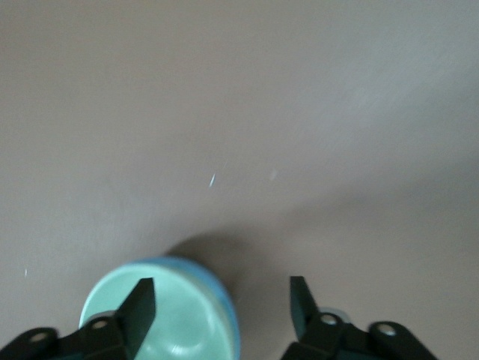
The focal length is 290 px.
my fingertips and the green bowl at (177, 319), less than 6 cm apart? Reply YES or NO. NO.
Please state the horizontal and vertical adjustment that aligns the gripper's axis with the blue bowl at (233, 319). You'd move 0.5 cm right and 6.1 cm down.
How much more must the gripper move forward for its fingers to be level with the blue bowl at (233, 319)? Still 6.6 cm.
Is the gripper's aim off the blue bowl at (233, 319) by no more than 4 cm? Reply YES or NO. NO.
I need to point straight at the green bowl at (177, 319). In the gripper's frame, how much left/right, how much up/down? Shift 4.3 cm left and 6.7 cm down.
